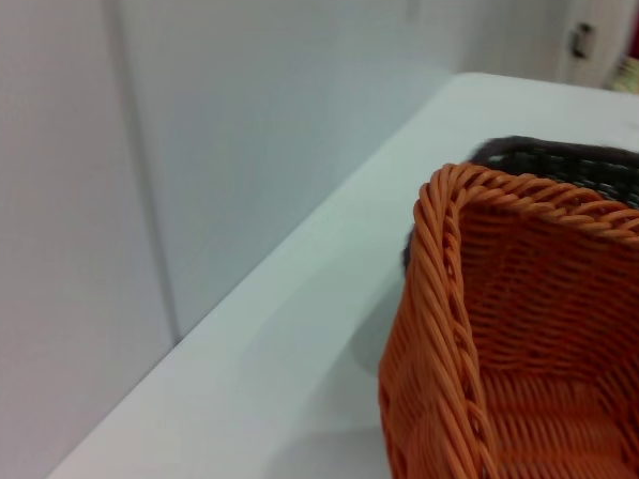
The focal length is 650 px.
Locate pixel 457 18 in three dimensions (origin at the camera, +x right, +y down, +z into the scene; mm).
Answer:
(194, -311, 931)

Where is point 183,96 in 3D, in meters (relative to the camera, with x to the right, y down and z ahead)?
(-0.097, -0.102, 0.463)

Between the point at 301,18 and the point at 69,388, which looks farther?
the point at 301,18

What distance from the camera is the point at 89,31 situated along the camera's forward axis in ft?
1.221

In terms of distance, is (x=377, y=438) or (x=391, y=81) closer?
(x=377, y=438)

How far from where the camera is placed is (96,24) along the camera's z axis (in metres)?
0.375

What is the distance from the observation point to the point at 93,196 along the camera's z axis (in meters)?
0.408

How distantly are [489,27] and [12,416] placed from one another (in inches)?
36.42

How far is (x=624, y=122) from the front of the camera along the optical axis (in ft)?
2.681

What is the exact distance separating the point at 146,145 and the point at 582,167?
0.356m

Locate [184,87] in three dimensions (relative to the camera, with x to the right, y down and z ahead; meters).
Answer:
(-0.095, -0.108, 0.462)

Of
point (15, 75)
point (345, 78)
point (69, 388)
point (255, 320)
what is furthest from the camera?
point (345, 78)

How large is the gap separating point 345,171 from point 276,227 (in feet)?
0.467

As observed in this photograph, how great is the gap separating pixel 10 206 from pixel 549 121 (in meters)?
0.674

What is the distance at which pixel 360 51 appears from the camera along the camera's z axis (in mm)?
705

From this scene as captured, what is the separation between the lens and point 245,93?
534mm

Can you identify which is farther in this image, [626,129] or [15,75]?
[626,129]

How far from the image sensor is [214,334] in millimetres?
539

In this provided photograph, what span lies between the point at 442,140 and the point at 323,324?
1.170ft

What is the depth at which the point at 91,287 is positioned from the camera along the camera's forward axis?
0.428 meters

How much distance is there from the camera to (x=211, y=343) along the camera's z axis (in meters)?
0.529

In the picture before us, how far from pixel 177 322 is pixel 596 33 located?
4.343ft

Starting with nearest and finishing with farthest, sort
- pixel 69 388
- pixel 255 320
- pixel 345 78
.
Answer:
pixel 69 388, pixel 255 320, pixel 345 78
